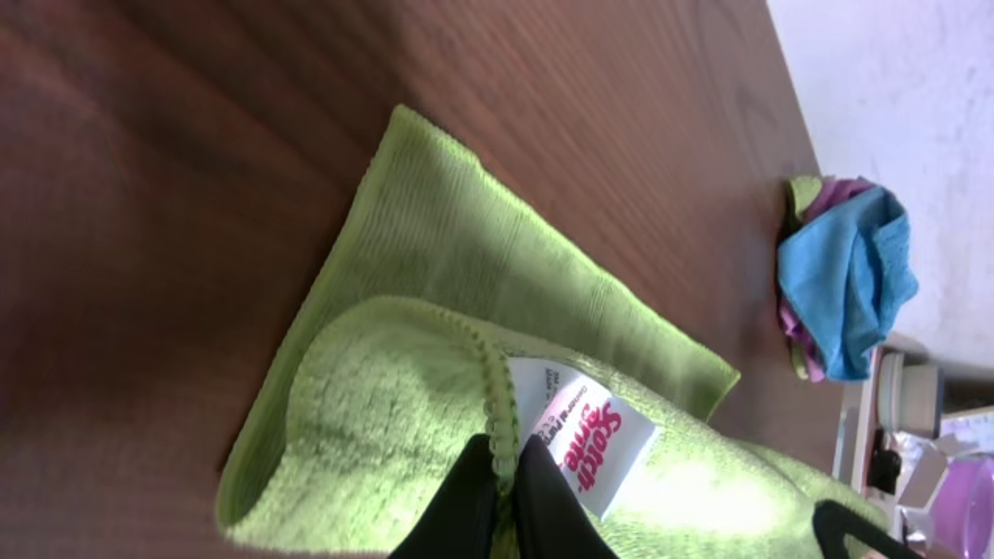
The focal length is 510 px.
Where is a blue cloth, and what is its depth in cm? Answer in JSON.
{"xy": [844, 272], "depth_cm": 45.4}
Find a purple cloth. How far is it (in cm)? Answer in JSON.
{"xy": [836, 191], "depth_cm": 49.2}
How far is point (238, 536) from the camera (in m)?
0.129
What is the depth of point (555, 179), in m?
0.222
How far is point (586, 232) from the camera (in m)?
0.243
